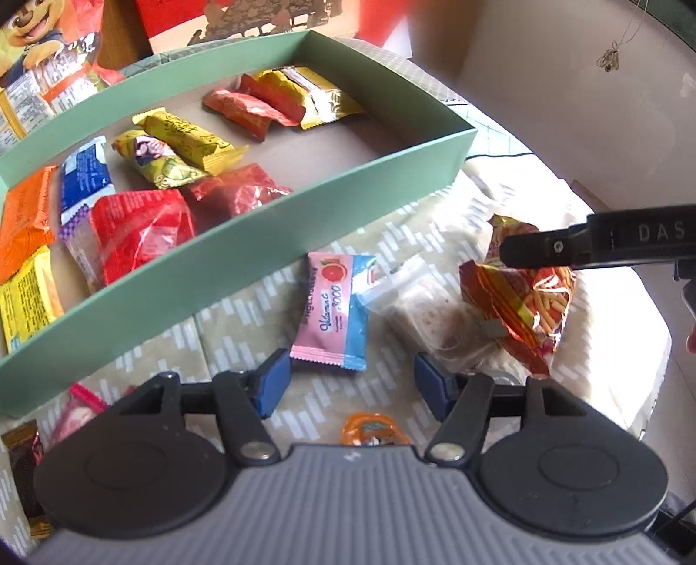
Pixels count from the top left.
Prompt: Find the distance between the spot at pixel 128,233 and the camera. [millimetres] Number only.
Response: 144

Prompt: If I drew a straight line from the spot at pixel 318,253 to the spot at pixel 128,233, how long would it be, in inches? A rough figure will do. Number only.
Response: 4

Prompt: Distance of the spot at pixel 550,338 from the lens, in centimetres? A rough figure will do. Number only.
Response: 13

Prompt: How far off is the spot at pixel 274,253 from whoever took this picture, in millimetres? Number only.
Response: 172

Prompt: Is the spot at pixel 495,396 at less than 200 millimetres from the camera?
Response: yes

